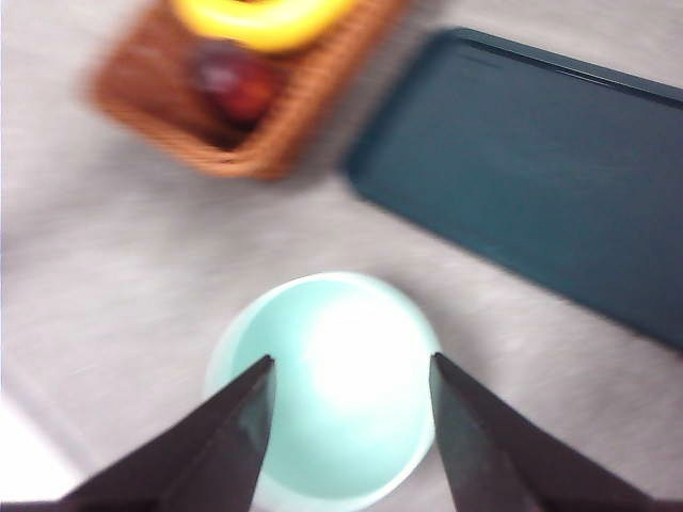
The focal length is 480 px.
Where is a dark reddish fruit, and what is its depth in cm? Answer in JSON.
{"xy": [238, 80], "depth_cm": 33.7}
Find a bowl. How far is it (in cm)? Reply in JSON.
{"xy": [349, 341], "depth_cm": 30.6}
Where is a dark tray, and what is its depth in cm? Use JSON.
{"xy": [537, 157], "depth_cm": 32.1}
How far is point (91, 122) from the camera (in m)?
0.45
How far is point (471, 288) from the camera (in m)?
0.30
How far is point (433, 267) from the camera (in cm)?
31.1
